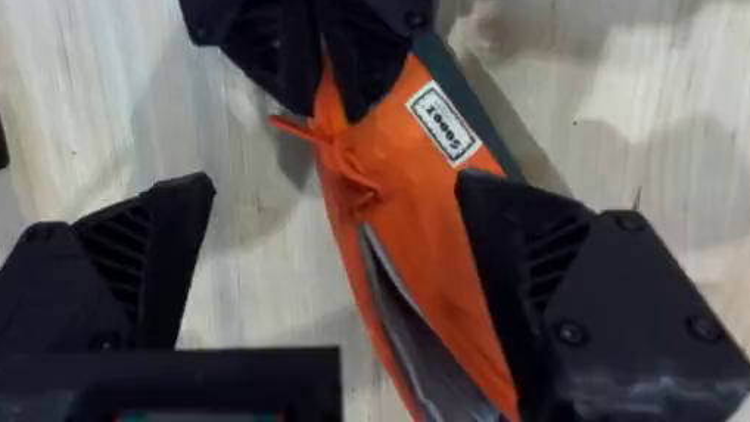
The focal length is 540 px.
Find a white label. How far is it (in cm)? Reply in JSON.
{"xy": [430, 106], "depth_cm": 23.9}
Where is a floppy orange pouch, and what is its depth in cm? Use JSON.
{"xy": [394, 157], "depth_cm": 22.8}
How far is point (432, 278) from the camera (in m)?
0.22
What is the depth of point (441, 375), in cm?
22.8
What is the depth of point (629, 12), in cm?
24.5
